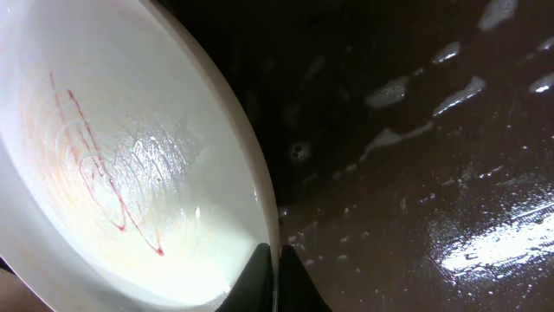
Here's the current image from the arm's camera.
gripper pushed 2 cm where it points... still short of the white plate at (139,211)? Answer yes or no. yes
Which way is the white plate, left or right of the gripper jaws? left
